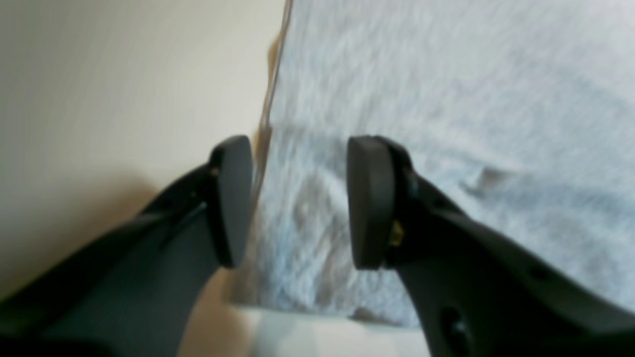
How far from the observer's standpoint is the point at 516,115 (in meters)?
0.202

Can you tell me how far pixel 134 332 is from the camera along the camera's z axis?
6.2cm

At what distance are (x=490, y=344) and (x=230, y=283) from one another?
0.132m

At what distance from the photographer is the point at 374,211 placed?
0.089 m

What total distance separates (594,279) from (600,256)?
1.4 cm

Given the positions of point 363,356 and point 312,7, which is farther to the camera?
point 312,7

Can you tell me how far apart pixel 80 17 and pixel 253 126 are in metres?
0.188

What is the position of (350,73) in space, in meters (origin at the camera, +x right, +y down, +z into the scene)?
(0.022, -0.072, 0.216)

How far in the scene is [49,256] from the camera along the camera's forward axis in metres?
0.172

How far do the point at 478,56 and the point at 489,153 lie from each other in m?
0.078

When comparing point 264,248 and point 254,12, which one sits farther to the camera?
point 254,12

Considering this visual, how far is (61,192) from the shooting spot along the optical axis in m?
0.188

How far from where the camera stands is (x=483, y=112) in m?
0.202

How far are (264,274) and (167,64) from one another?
0.550ft

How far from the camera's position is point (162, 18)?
0.800ft

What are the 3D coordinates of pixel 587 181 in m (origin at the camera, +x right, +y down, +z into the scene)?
(0.154, 0.002, 0.183)

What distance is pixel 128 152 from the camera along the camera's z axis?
0.647ft

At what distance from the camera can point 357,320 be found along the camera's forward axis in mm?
158

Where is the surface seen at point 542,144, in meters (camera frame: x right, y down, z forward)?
(0.136, -0.021, 0.193)

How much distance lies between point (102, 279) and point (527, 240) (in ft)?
0.618
